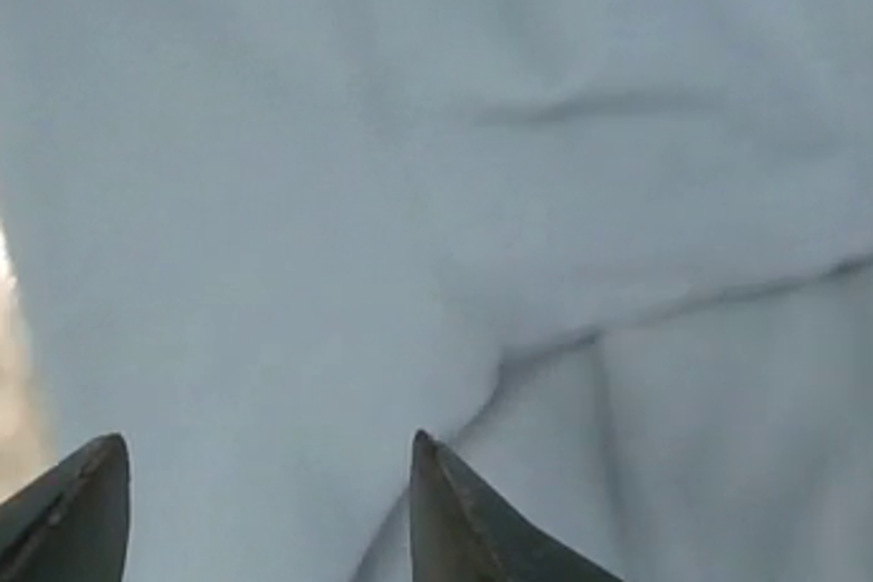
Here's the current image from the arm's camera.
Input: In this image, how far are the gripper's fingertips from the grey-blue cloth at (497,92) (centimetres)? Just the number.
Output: 15.7
